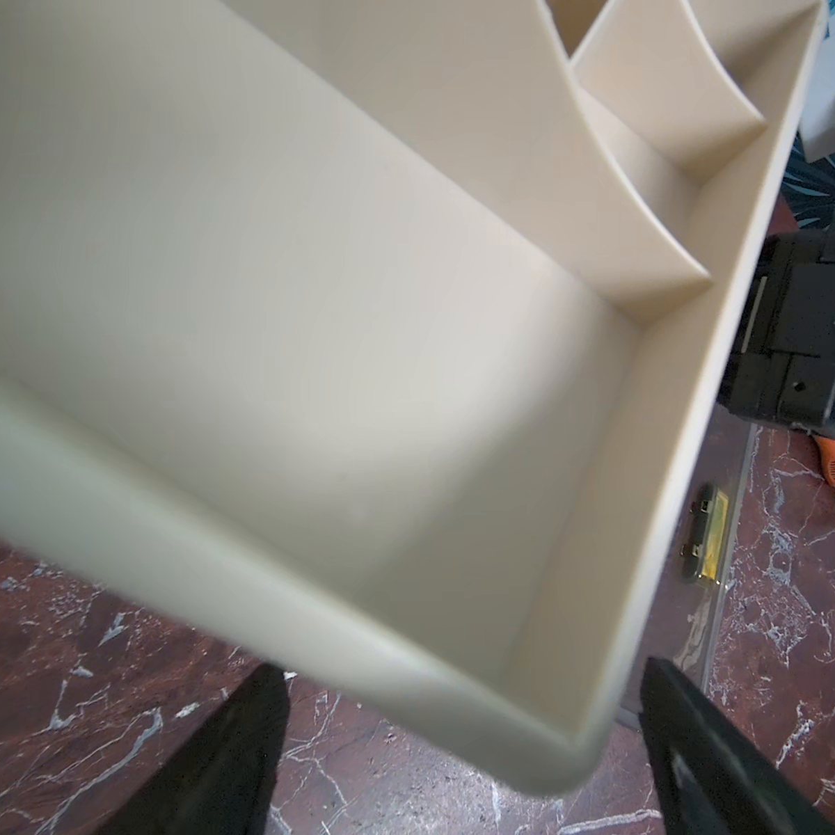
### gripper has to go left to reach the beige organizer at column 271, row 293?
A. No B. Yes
B.

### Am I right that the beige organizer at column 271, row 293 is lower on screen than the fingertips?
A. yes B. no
B.

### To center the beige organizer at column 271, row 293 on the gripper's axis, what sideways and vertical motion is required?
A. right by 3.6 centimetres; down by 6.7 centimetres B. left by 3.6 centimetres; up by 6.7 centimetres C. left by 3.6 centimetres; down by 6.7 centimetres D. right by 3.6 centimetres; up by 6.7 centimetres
B.

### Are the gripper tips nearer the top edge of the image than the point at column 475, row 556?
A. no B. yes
A.

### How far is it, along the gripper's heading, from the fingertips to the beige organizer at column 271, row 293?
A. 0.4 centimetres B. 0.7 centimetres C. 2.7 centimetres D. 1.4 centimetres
C.

